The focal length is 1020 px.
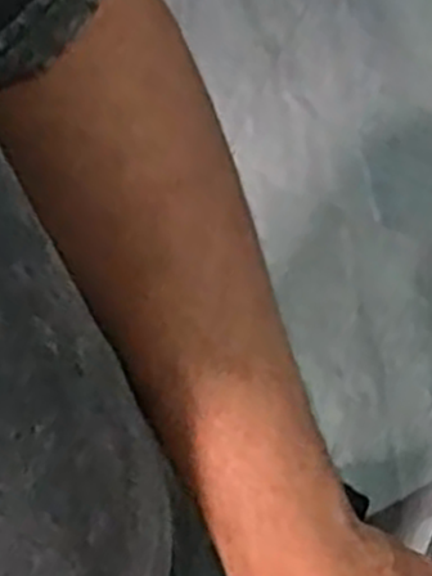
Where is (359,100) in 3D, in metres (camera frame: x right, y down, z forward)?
(0.230, -0.296, 1.664)

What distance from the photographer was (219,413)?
376 millimetres

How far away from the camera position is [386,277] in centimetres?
150.3

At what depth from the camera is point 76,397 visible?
0.978 ft

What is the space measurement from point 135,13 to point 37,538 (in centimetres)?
19.6

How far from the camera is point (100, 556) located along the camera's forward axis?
0.302 meters

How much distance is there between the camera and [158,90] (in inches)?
14.64

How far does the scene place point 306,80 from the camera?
171.2cm

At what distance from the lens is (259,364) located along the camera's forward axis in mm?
380

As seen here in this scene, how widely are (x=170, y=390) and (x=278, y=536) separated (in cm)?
6.8

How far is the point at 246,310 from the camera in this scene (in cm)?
38.2

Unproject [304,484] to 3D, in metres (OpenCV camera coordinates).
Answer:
(0.033, 0.075, 0.384)

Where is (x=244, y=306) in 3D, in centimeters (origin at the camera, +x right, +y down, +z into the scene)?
(1.1, 0.7, 38.2)

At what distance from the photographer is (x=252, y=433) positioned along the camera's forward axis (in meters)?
0.377

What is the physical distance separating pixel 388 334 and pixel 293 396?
108.2 centimetres
